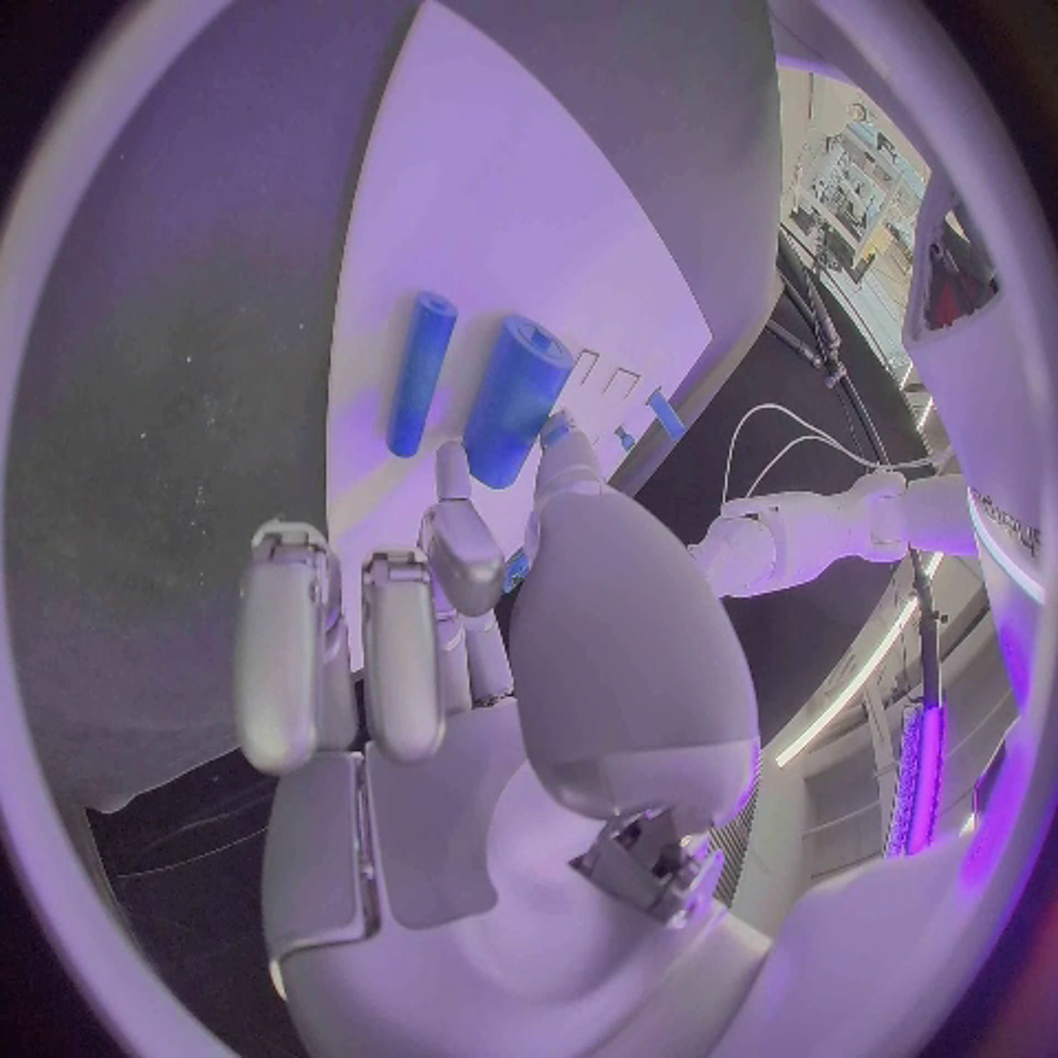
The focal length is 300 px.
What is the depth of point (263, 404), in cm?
7.3
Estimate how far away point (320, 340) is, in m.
0.075
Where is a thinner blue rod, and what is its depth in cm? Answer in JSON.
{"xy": [422, 371], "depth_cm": 8.9}
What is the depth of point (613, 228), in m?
0.105
